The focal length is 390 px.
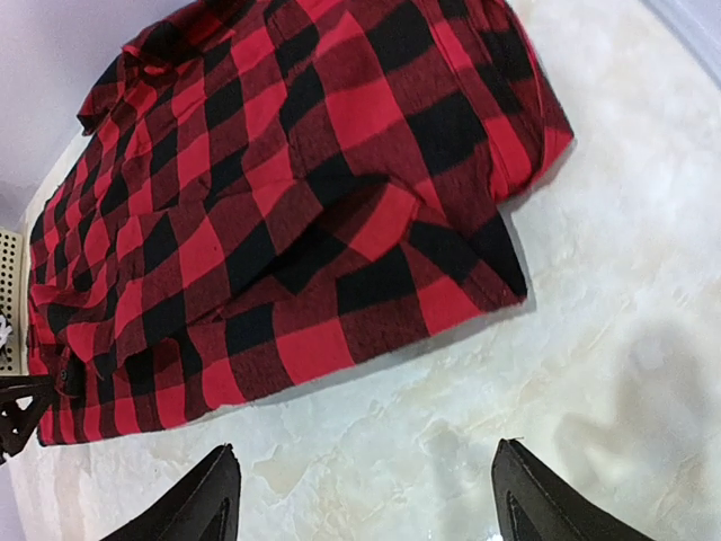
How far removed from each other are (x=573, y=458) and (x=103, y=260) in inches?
16.41

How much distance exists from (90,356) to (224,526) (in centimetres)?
25.0

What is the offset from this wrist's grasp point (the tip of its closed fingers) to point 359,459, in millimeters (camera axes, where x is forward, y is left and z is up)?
(95, 3, -49)

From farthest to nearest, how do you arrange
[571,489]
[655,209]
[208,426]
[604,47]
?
[208,426]
[604,47]
[655,209]
[571,489]

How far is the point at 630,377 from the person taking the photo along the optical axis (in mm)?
140

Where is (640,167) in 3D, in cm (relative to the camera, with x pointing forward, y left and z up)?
(15.2, -13.8, 5.0)

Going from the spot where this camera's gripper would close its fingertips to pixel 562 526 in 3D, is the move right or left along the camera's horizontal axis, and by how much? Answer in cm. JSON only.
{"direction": "right", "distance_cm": 3.7}

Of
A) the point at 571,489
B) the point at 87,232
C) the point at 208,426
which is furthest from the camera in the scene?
the point at 87,232

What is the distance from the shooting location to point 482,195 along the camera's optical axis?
0.17m

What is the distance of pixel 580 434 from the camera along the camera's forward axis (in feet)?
0.48

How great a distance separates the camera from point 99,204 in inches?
13.21

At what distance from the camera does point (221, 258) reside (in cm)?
23.5

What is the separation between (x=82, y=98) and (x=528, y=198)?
0.62m

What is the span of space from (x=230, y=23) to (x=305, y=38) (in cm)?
12.1

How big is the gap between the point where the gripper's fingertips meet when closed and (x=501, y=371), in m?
0.10

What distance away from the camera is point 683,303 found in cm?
13.4

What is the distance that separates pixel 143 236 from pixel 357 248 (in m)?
0.20

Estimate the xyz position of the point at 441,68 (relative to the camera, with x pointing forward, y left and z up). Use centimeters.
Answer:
(19.0, -4.4, 11.1)

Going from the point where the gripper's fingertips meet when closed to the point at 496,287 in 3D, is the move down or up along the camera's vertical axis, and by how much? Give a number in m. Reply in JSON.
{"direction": "up", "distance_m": 0.045}

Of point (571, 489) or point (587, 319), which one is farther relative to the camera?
point (587, 319)

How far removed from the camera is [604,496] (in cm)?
13.2

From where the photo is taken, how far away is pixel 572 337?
0.16m

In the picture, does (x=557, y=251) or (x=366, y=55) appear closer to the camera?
(x=557, y=251)

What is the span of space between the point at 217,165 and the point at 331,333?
0.18 m

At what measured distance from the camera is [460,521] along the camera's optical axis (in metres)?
0.16

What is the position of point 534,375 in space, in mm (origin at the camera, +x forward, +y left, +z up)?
(160, -79, -49)

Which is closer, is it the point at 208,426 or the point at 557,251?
the point at 557,251
